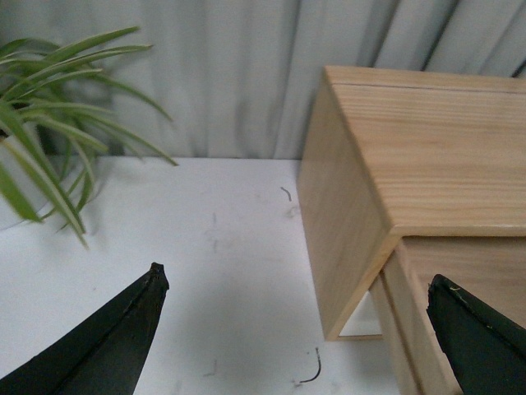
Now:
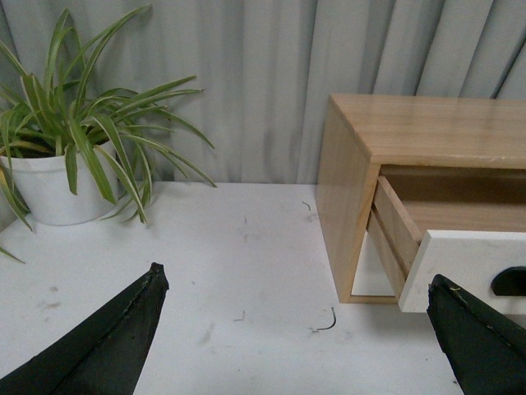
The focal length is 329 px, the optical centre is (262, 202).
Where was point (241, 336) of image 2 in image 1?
out of view
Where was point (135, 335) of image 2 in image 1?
on the gripper
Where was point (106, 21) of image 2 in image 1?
out of view
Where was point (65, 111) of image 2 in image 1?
out of view
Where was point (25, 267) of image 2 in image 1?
out of view
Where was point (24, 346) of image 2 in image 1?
out of view
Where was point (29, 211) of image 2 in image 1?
out of view
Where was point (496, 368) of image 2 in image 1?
on the gripper
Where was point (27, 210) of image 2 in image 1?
out of view
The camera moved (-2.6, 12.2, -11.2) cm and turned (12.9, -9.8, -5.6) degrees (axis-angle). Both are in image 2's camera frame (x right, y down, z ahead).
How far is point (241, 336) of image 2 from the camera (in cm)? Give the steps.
Same point in image 1: out of view, so can't triangulate
Depth by eye ~ 38.0 cm
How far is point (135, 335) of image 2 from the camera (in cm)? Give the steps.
Same point in image 1: it moves with the camera, so can't triangulate
Depth by eye ~ 8.2 cm
